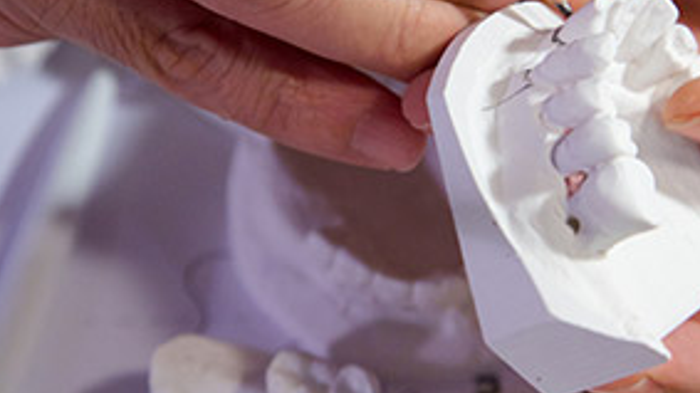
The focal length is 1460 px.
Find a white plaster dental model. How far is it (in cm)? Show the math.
Location: (587, 189)
Opposite edges: (542, 6), (627, 371)
Size in pixels = √((627 - 542)² + (371 - 6)²) = 375 px
Actual size ≈ 5.8 cm
Depth = focal length · actual size / size in pixels = 1460 · 5.8 / 375 = 22.6 cm
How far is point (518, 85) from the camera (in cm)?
23.2
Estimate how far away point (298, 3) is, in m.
0.240
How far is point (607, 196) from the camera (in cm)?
21.4
